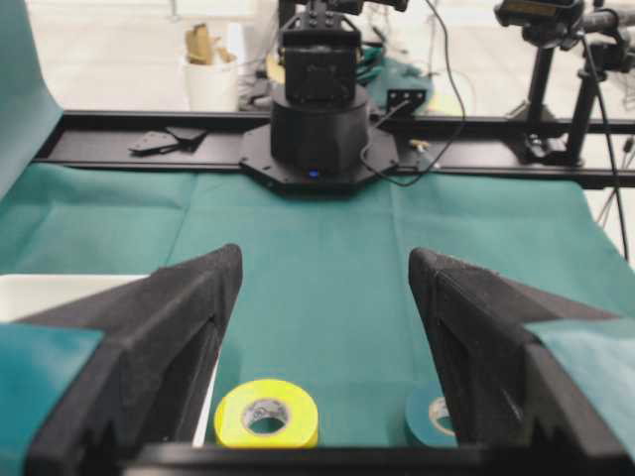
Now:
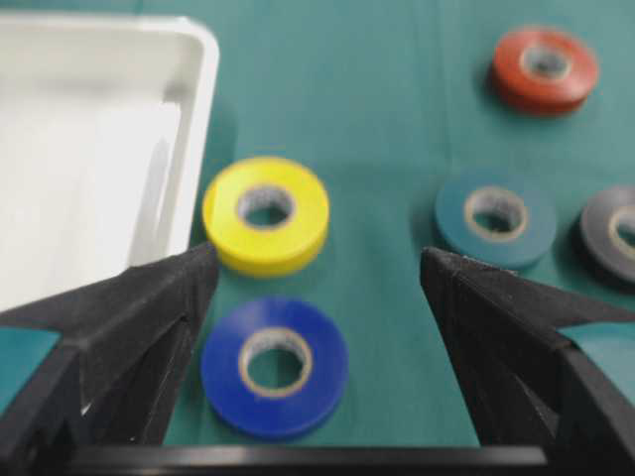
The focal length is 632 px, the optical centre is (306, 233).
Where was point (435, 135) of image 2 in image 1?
[402, 359]
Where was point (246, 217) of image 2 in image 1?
[250, 428]
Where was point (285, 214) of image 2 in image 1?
[282, 423]
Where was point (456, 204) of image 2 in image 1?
[422, 409]
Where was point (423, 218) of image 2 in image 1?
[396, 424]
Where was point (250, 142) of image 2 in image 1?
[253, 369]
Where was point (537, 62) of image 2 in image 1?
hidden
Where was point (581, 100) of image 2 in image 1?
hidden
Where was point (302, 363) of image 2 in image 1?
out of view
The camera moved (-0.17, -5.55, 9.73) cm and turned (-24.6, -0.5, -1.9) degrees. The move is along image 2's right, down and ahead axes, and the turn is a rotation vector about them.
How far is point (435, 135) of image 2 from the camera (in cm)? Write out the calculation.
Match in image 1: (402, 359)
Lens distortion: small
With the camera's turn undone = (402, 359) rotated by (24.6, 0.5, 1.9) degrees = (409, 87)
Parallax in y = 87 - 135 = -48 px
Pixels from centre = 87 - 233 = -146 px
Depth = (focal length · move down - pixels from centre · move ahead) / parallax = (632 · (-5.55) - (-146) · 9.73) / (-48) = (-3507.6 - (-1420.58)) / (-48) = -2087.02 / (-48) = 43.5 cm
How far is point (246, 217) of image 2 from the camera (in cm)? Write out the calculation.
Match in image 1: (250, 428)
Lens distortion: small
With the camera's turn undone = (250, 428) rotated by (24.6, 0.5, 1.9) degrees = (256, 149)
Parallax in y = 149 - 217 = -68 px
Pixels from centre = 149 - 233 = -84 px
Depth = (focal length · move down - pixels from centre · move ahead) / parallax = (632 · (-5.55) - (-84) · 9.73) / (-68) = (-3507.6 - (-817.32)) / (-68) = -2690.28 / (-68) = 39.6 cm
